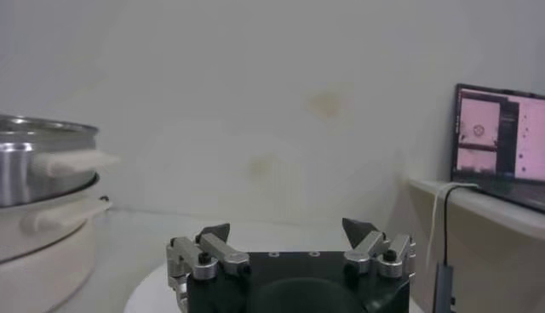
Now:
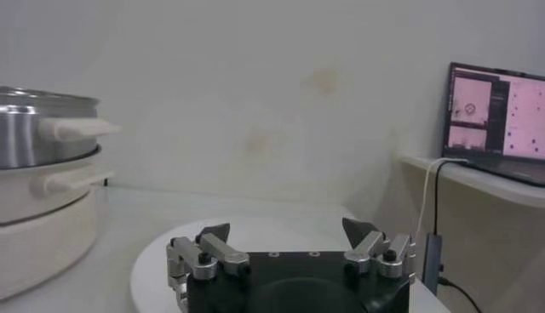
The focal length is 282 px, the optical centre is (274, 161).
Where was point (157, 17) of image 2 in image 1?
[162, 43]
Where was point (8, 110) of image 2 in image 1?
[5, 149]
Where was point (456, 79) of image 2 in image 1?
[463, 100]
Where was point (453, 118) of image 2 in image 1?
[461, 140]
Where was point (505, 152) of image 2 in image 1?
[517, 175]
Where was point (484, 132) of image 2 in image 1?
[494, 154]
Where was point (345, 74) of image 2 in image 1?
[349, 97]
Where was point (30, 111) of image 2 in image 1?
[26, 148]
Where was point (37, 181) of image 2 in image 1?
[27, 220]
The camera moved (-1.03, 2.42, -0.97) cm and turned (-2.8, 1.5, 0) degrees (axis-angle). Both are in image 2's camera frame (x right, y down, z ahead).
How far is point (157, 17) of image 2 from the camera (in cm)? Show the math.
Match in image 1: (162, 43)
Lens distortion: small
With the camera's turn undone = (162, 43) rotated by (2.8, -1.5, 0) degrees = (151, 25)
Disparity in y = 25 - 17 = 8 px, too small to triangulate
Depth by eye ~ 63.7 cm
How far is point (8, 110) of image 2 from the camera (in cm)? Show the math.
Match in image 1: (5, 149)
Lens distortion: small
With the camera's turn undone = (5, 149) rotated by (2.8, -1.5, 0) degrees = (-10, 135)
Disparity in y = 135 - 110 = 25 px
Pixels from centre = 135 - 161 = -26 px
Depth = (focal length * move down - pixels from centre * move ahead) / disparity = (282 * 2.42 - (-26) * (-0.97)) / 25 = (682.44 - 25.22) / 25 = 657.22 / 25 = 26.3 cm
